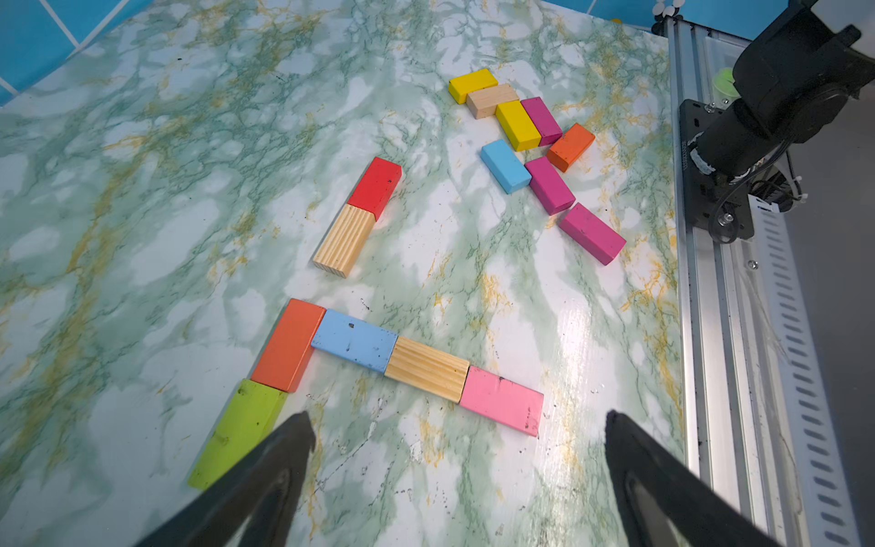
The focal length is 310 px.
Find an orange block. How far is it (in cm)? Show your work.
Position in the image: (289, 344)
Edge pixels: (270, 336), (311, 354)
Apparent size = √((311 − 270)² + (354 − 336)²) = 45 px
Physical size ≈ 3.4 cm
Depth = focal length × physical size / apparent size = 310 × 3.4 / 45 = 23.4 cm
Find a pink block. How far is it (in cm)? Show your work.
Position in the image: (502, 399)
Edge pixels: (464, 385), (540, 416)
Apparent size = √((540 − 464)² + (416 − 385)²) = 82 px
Physical size ≈ 6.0 cm
Depth = focal length × physical size / apparent size = 310 × 6.0 / 82 = 22.7 cm
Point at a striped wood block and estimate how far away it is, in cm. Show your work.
Position in the image: (427, 369)
Edge pixels: (391, 355), (465, 383)
Apparent size = √((465 − 391)² + (383 − 355)²) = 79 px
Physical size ≈ 6.0 cm
Depth = focal length × physical size / apparent size = 310 × 6.0 / 79 = 23.5 cm
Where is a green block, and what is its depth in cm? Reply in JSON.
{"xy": [237, 433], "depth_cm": 20.2}
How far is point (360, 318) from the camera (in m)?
0.258
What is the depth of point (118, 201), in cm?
27.9
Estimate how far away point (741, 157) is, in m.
0.329
